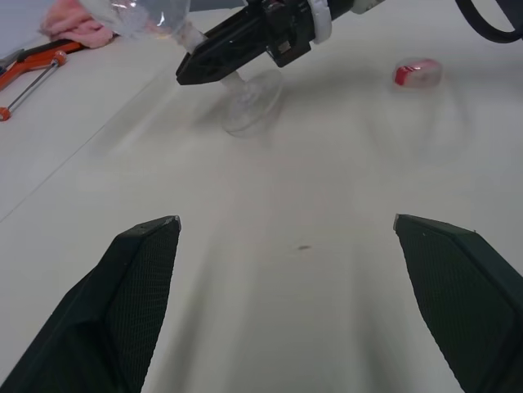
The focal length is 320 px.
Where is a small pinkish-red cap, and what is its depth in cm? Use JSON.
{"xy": [418, 72], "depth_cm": 28.3}
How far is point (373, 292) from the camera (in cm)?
16.2
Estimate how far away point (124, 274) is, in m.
0.066
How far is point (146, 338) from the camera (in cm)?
7.5
